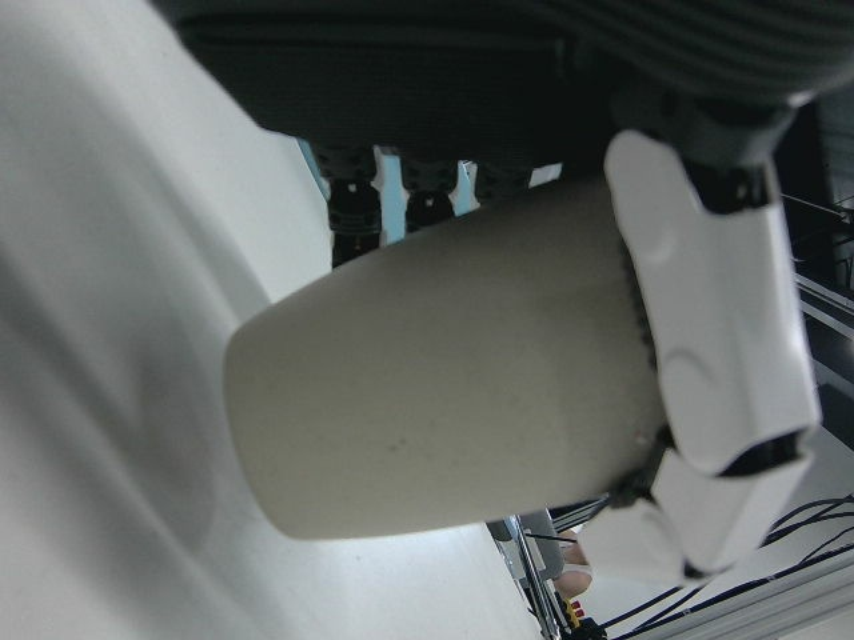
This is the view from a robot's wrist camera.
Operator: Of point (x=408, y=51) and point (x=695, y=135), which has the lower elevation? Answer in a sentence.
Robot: Point (x=408, y=51) is lower.
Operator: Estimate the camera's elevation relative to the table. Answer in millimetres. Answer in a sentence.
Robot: It's 75 millimeters up.
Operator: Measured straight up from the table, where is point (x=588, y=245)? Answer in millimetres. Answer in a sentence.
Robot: It's 96 millimeters up.
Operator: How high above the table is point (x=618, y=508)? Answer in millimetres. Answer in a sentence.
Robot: Its height is 84 millimeters.
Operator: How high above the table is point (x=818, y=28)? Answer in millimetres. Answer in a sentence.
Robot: It's 113 millimeters up.
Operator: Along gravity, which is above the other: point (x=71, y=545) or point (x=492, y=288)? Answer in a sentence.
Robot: It's point (x=492, y=288).
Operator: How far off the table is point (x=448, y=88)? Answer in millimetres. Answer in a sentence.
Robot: It's 84 millimeters up.
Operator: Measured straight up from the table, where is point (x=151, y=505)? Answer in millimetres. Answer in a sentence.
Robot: It's 0 millimeters up.
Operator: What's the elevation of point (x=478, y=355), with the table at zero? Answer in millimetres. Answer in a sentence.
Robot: Its height is 73 millimeters.
